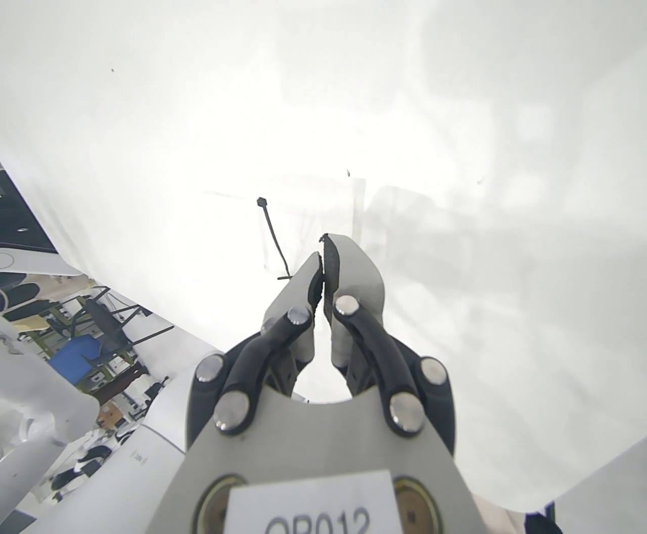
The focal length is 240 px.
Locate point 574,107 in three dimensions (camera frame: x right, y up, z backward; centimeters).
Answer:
(9.8, 5.9, -9.1)

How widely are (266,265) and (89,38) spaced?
0.253 metres

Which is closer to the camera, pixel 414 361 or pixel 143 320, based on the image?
pixel 414 361

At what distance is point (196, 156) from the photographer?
0.202 meters

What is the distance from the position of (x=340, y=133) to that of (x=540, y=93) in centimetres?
9.0

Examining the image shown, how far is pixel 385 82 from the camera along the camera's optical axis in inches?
4.58

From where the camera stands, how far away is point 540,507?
0.188 metres

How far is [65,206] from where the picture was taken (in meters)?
0.406

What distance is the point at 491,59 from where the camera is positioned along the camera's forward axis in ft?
0.315

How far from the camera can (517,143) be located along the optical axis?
0.103 meters

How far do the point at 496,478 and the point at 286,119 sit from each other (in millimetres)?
334

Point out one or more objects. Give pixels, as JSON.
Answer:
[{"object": "thin black zip tie", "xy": [274, 238]}, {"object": "clear plastic tray", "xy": [308, 201]}]

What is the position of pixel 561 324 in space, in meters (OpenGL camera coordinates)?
(0.127, -0.038, -0.124)

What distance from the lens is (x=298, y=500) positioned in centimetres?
5.7

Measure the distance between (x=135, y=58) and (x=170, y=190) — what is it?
0.110m

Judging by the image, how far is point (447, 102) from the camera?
0.357ft

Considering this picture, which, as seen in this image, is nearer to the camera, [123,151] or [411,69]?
[411,69]

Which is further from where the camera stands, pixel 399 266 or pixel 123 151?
pixel 123 151
